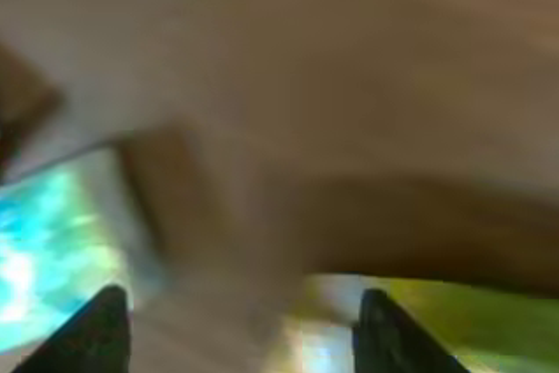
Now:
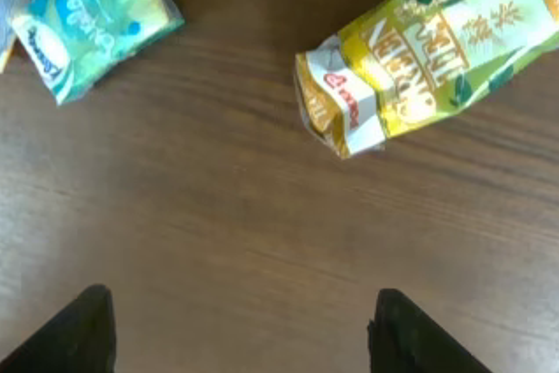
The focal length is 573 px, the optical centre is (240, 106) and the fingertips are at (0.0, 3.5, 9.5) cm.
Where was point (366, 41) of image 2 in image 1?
out of view
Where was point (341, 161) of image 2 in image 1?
out of view
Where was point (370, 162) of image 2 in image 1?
out of view
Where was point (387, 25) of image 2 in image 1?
out of view
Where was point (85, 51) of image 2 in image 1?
[12, 314]
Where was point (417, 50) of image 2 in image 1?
out of view
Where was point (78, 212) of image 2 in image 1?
out of view
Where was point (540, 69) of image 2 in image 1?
out of view
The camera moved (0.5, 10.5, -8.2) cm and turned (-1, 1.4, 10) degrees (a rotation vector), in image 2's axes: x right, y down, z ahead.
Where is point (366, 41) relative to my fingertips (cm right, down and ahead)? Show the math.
Same point in image 1: out of view, so can't triangulate
Depth ≈ 22.4 cm
Right of the camera = (x - centre x) · depth / focal length = (366 - 240) · 22.4 / 573 = 4.9 cm
Down from the camera = (y - centre y) · depth / focal length = (41 - 106) · 22.4 / 573 = -2.5 cm
Offset = (right, down, depth) - fingertips = (4.9, -2.5, 22.4) - (0.0, 3.5, 9.5) = (4.9, -6.0, 12.9) cm
Would the fingertips close on that exact spot? no
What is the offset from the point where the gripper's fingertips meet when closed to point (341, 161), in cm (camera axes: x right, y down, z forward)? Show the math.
Same point in image 1: out of view, so can't triangulate
Depth ≈ 28.5 cm
Right of the camera = (x - centre x) · depth / focal length = (341 - 240) · 28.5 / 573 = 5.0 cm
Down from the camera = (y - centre y) · depth / focal length = (161 - 106) · 28.5 / 573 = 2.7 cm
Offset = (right, down, depth) - fingertips = (5.0, 2.7, 28.5) - (0.0, 3.5, 9.5) = (5.0, -0.8, 19.0) cm
Would the fingertips close on that exact spot? no
